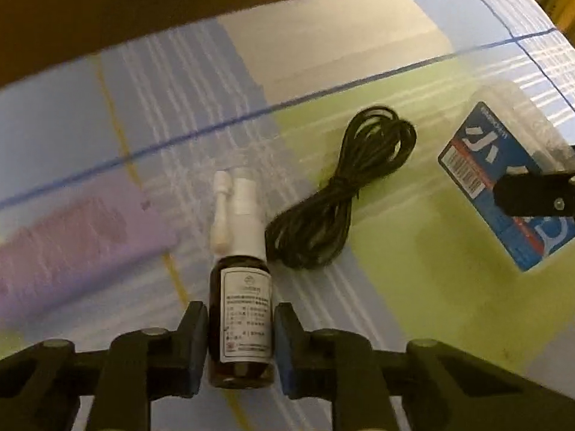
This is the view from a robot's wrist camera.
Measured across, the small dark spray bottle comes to 2 cm.
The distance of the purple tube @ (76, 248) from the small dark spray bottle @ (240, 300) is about 7 cm.
